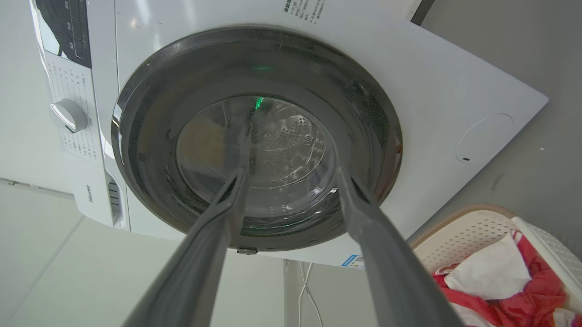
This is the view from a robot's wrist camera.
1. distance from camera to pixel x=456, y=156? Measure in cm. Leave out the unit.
45.5
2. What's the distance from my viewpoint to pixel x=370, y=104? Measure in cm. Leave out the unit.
31.8
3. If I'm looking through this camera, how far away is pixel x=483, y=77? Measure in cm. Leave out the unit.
36.3
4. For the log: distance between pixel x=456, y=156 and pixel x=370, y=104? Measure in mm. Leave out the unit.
277
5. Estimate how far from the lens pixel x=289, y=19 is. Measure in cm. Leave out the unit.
29.7
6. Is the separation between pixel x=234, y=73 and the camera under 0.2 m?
No
